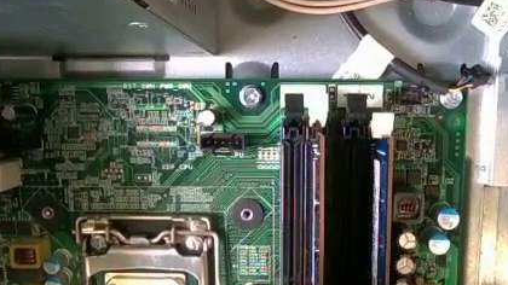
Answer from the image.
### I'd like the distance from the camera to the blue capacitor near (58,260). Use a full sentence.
The camera depth at the blue capacitor near (58,260) is 176 mm.

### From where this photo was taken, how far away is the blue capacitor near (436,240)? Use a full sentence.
From the viewpoint of this photo, the blue capacitor near (436,240) is 170 mm away.

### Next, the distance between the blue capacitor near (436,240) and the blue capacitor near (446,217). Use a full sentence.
The segment joining the blue capacitor near (436,240) and the blue capacitor near (446,217) has a length of 9 mm.

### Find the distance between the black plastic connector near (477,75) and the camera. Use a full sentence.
Relative to the camera, the black plastic connector near (477,75) sits at a depth of 168 mm.

